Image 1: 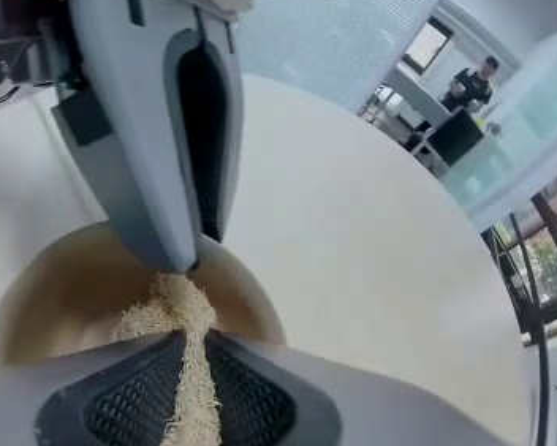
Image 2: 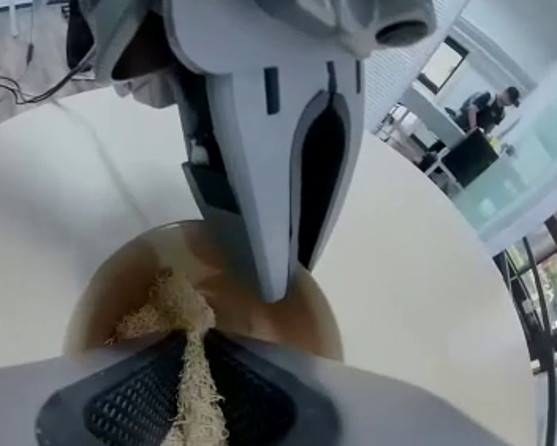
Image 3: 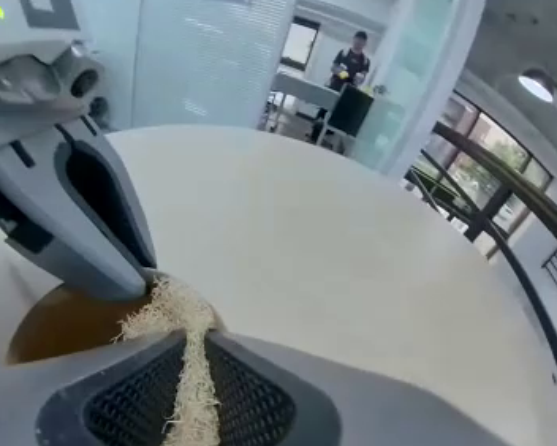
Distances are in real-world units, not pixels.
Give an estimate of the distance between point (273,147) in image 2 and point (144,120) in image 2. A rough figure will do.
It comes to 183 mm.
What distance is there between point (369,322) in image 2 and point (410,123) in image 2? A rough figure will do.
Around 4025 mm, point to point.
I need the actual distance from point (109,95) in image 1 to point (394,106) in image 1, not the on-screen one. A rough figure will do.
Looks like 4153 mm.
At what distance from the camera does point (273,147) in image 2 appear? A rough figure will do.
Looks like 90 mm.
